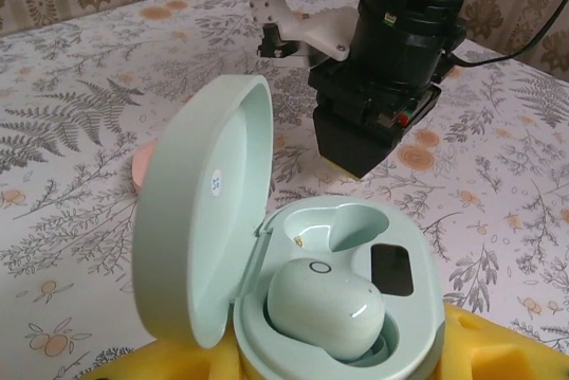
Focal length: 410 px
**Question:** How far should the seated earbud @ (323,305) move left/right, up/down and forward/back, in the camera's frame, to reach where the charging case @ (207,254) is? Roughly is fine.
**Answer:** Left: 2 cm / up: 1 cm / forward: 1 cm.

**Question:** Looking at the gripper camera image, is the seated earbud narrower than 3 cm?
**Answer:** Yes.

